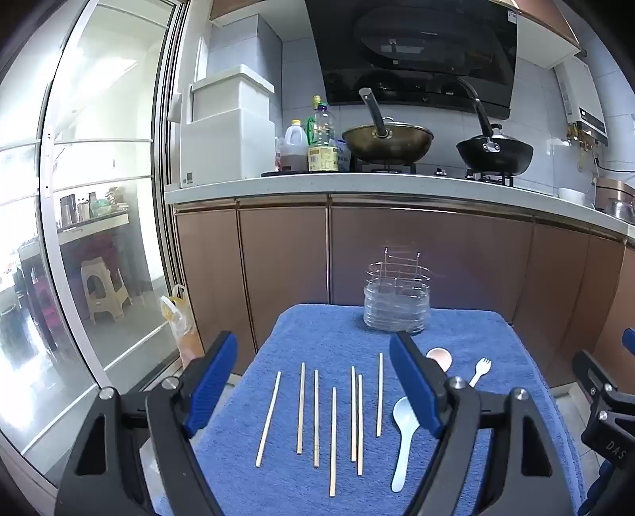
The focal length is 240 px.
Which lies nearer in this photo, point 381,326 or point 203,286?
point 381,326

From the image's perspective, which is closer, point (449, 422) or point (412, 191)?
point (449, 422)

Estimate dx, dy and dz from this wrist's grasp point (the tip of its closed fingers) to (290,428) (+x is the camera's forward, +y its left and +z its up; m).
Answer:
(0.158, 0.034, -0.193)

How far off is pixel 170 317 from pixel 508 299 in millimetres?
1162

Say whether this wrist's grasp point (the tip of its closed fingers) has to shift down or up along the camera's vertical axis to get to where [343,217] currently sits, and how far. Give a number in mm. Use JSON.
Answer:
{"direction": "up", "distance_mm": 153}

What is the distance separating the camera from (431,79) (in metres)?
0.704

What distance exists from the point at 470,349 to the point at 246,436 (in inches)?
17.49

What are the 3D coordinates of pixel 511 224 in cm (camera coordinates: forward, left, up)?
(45.7, -49.5, 10.7)

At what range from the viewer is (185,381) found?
7.3cm

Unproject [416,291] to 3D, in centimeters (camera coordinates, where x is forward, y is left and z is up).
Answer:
(45.9, -20.4, -5.0)

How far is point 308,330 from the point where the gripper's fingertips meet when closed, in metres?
0.418

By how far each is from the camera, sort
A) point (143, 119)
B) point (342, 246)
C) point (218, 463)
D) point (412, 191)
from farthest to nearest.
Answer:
point (143, 119), point (342, 246), point (412, 191), point (218, 463)

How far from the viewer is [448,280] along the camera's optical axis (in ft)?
1.810

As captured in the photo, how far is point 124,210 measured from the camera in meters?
0.717

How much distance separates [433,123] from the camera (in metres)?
0.873

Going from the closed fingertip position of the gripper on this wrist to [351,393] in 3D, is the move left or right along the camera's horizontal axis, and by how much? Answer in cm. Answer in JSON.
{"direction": "right", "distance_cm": 6.0}

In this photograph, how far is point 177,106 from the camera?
58.7 centimetres

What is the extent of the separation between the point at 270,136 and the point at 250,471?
86.2 centimetres

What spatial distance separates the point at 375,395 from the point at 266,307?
45.3cm

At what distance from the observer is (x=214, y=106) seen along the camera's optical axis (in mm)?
568

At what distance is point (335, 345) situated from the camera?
478mm

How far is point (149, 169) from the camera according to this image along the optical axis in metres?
0.791

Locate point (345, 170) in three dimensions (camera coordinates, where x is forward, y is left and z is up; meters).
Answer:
(0.894, -0.123, 0.377)

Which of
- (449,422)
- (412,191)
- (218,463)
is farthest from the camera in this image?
(412,191)

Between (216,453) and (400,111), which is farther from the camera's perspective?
(400,111)

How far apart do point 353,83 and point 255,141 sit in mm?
561

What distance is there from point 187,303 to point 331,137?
0.796 meters
